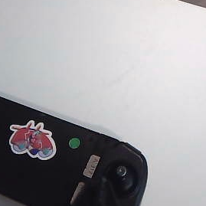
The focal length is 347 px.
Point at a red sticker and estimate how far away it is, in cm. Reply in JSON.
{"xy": [32, 139], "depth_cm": 32.6}
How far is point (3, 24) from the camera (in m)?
0.42
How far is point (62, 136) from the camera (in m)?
0.33
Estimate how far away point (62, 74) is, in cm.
38.7
